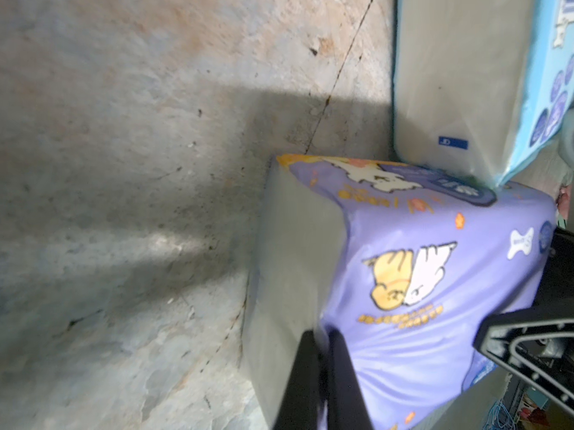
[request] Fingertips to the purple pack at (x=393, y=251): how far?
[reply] About 39 millimetres straight-line.
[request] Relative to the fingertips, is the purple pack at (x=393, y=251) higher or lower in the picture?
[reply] The purple pack at (x=393, y=251) is higher in the picture.
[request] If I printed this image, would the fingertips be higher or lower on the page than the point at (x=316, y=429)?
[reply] The fingertips are higher in the image.
